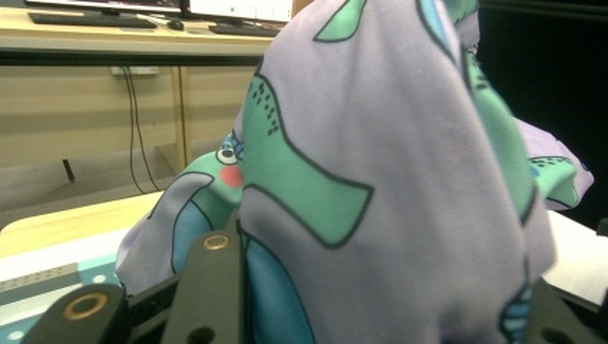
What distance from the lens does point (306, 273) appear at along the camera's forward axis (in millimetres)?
69

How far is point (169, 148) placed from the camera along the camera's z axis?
1.676 m

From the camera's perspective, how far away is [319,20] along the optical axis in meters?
0.079

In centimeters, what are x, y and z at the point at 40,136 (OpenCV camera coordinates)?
(-101.3, -13.6, 118.6)

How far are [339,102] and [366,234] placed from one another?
30 millimetres

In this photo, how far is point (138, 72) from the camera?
4.192 ft

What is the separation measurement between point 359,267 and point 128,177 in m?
1.823

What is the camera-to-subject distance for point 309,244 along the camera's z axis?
69mm

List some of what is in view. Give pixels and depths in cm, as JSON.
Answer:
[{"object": "cloth", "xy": [386, 172], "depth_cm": 6.2}]

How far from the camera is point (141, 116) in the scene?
1.371 meters

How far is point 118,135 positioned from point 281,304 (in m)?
1.520

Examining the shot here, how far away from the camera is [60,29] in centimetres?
111.2

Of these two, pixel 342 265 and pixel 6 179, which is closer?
pixel 342 265

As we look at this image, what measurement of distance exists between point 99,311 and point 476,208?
74 millimetres

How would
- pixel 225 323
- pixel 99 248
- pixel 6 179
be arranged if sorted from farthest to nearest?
pixel 6 179 → pixel 99 248 → pixel 225 323

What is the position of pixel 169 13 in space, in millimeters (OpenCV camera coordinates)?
(-686, -808, 1573)

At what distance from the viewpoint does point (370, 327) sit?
0.203 ft

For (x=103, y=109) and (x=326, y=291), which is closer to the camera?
(x=326, y=291)
